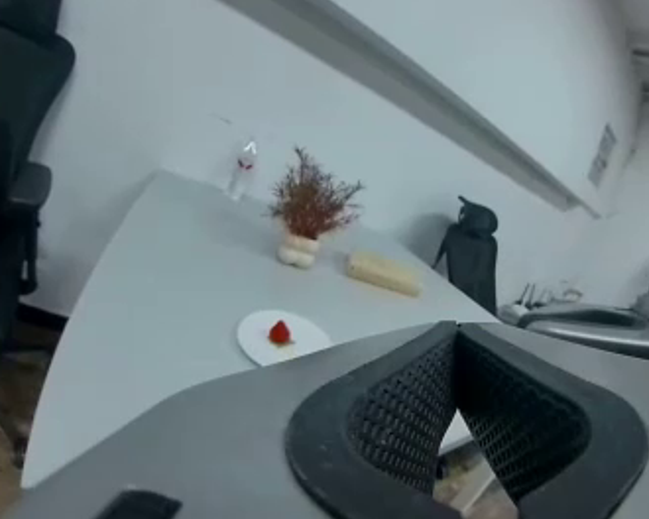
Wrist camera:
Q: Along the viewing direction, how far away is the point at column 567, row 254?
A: Roughly 2303 millimeters
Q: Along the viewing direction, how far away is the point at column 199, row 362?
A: Roughly 440 millimeters
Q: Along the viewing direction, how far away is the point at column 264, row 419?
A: Roughly 69 millimeters
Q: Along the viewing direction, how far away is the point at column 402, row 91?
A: Roughly 1141 millimeters
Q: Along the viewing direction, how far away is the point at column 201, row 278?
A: Roughly 619 millimeters
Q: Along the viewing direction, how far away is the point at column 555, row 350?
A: Roughly 76 millimeters
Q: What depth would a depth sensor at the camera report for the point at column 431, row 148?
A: Roughly 1327 millimeters
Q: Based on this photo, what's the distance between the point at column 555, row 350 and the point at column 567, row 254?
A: Roughly 3172 millimeters
